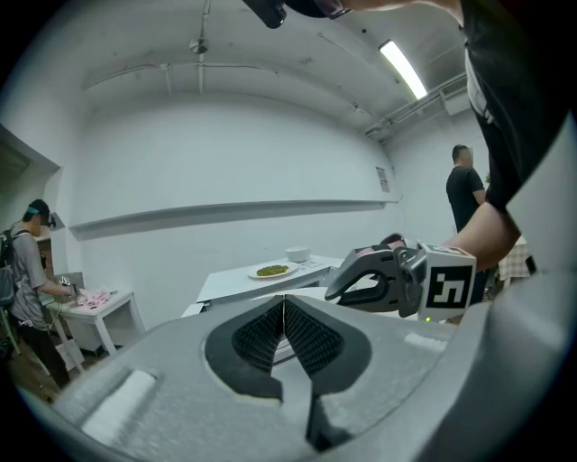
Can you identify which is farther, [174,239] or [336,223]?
[336,223]

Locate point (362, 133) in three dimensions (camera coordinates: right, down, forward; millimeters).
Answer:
(1664, -2082, 2402)

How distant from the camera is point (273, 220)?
61.27 inches

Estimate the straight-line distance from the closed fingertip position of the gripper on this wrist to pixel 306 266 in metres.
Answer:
0.311

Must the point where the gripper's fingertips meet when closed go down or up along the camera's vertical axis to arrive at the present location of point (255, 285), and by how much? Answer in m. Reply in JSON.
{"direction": "down", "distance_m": 0.084}

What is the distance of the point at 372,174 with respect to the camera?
2.314 m

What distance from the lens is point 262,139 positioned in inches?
56.73

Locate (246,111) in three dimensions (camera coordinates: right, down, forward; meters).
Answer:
(-0.514, -1.500, 1.381)

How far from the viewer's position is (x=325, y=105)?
1774 mm

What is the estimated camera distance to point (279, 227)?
1.581 metres

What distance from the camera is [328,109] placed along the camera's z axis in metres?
1.872

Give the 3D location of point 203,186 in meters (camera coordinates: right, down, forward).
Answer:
(-0.796, -0.406, 1.149)

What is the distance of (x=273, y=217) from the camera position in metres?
1.560

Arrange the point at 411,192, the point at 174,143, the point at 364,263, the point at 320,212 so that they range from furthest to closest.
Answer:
the point at 411,192
the point at 320,212
the point at 174,143
the point at 364,263

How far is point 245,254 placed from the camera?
1397 millimetres

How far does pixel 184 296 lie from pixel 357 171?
2.970 meters

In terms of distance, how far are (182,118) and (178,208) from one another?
1.083 metres

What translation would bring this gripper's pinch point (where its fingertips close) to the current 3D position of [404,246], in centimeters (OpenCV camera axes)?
(15.0, -2.9, 4.0)

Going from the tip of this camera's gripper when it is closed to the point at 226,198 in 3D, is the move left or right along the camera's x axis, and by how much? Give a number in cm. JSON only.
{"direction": "left", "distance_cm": 58.7}

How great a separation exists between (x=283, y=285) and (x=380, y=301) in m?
0.218

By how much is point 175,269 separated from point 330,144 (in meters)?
2.605

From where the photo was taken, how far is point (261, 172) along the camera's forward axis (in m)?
1.396

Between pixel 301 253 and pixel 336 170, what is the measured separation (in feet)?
6.015

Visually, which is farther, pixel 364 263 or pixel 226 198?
pixel 226 198

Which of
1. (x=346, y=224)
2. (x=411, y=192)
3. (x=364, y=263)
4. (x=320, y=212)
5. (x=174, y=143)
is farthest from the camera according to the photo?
(x=411, y=192)

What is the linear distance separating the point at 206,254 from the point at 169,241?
400 mm
